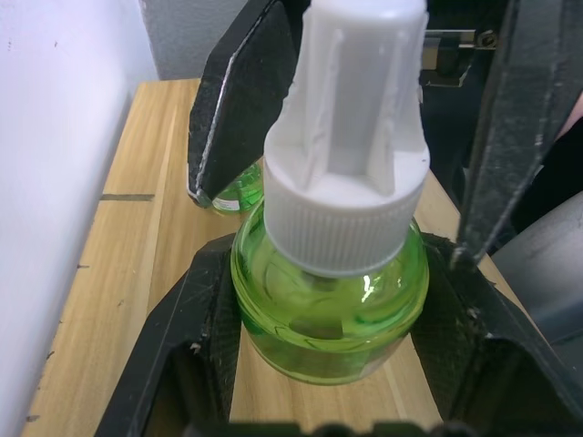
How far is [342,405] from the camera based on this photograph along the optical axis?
0.188 meters

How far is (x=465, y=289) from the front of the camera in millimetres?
65

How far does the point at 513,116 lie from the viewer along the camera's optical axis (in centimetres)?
6.0

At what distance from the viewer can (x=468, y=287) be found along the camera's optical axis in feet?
0.216

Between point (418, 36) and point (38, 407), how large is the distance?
24.7 cm

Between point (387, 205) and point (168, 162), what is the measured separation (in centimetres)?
32.3

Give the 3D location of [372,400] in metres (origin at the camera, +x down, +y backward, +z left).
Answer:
(0.099, -0.190, -0.044)

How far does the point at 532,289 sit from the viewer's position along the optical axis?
334 mm

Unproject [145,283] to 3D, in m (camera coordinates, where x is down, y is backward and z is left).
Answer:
(0.048, -0.246, 0.098)

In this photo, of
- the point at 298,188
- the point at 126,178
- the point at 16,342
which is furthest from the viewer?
the point at 126,178

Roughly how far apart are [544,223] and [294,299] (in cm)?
36.8

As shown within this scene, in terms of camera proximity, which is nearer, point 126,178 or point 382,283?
point 382,283

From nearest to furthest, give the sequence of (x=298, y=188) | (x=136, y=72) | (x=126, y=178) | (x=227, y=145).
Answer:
(x=298, y=188) → (x=227, y=145) → (x=126, y=178) → (x=136, y=72)

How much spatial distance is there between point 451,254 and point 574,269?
0.325 metres

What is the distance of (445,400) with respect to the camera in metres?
0.068

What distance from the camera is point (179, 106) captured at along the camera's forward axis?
42.1 centimetres

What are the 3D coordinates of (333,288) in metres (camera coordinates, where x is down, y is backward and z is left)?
(0.013, -0.062, -0.008)

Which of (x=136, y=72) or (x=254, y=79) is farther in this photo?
(x=136, y=72)

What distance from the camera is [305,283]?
2.46 inches

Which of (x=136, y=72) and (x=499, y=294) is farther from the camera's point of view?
(x=136, y=72)

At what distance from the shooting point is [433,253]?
0.073 m

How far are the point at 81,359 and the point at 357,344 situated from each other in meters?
0.208

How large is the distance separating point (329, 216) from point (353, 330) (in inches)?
0.94
